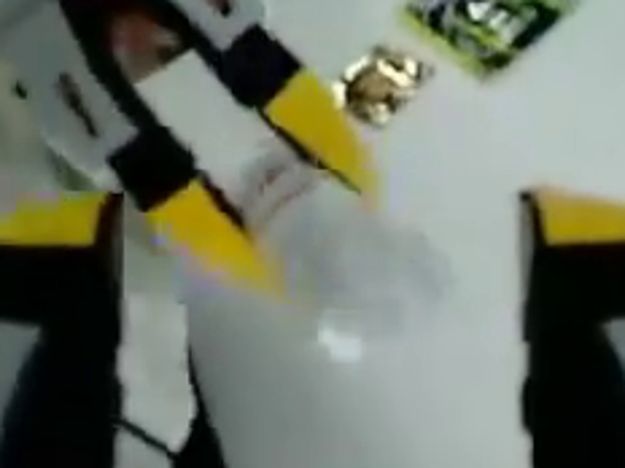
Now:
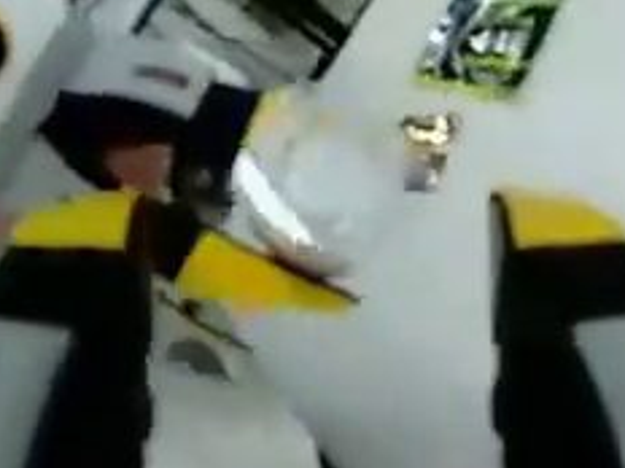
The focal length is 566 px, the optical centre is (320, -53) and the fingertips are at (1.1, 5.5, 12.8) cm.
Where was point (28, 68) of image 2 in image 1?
out of view
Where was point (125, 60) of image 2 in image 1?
out of view
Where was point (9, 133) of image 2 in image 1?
out of view
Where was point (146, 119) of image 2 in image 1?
[165, 12]
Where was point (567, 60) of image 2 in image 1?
[553, 65]
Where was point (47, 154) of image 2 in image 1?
[50, 11]
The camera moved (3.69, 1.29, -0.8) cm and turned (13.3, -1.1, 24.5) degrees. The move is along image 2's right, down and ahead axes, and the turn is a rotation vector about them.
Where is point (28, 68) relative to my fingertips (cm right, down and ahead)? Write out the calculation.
Same point in image 1: out of view, so can't triangulate
Depth ≈ 17.7 cm
Right of the camera ≈ -10.3 cm
Down from the camera ≈ 4.3 cm
Offset = (right, down, depth) − fingertips = (-10.3, 4.3, 17.7) − (1.1, 5.5, 12.8) = (-11.4, -1.2, 4.9) cm
Between the fingers? no
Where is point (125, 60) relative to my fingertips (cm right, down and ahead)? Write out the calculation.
Same point in image 1: out of view, so can't triangulate
Depth ≈ 19.8 cm
Right of the camera ≈ -7.2 cm
Down from the camera ≈ 4.2 cm
Offset = (right, down, depth) − fingertips = (-7.2, 4.2, 19.8) − (1.1, 5.5, 12.8) = (-8.3, -1.3, 7.0) cm
Between the fingers? no
